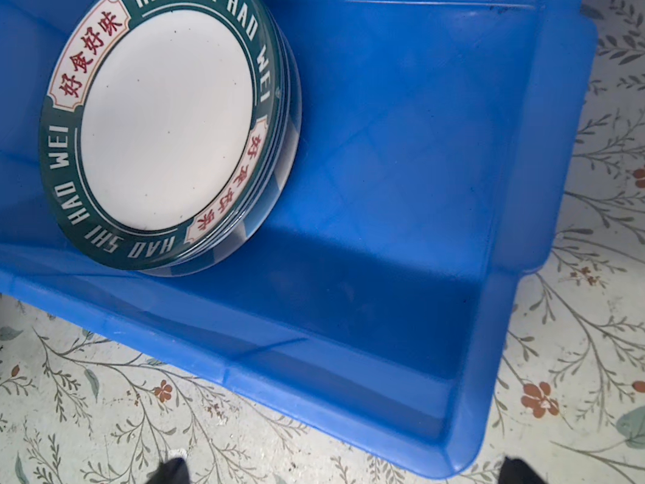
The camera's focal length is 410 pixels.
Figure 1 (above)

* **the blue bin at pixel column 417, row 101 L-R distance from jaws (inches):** right 2
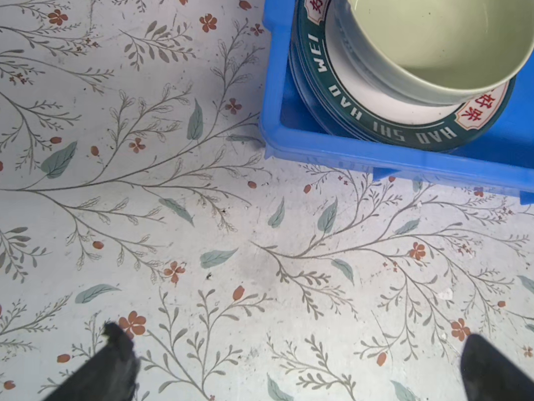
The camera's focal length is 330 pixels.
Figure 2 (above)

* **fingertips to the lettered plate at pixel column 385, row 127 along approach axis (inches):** 8
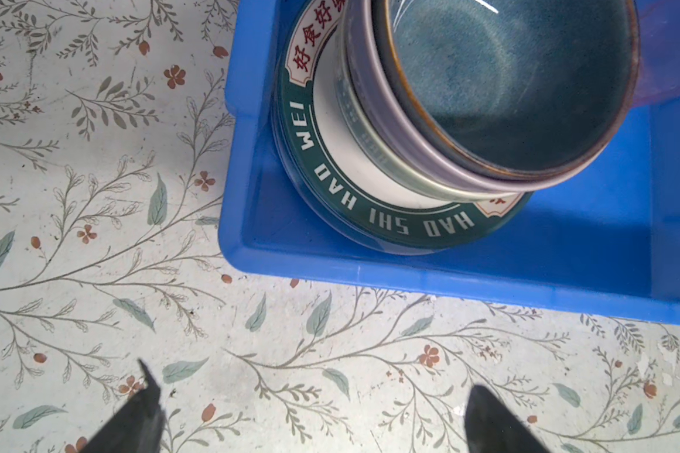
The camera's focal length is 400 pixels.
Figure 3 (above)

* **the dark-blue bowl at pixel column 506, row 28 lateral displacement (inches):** right 5
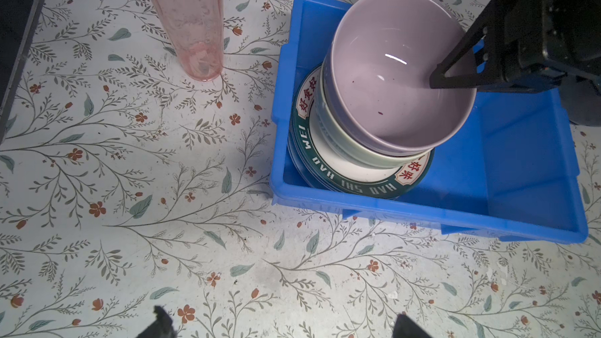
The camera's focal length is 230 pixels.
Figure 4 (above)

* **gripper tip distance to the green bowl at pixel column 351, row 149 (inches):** 7
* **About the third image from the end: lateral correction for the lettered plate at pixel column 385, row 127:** right
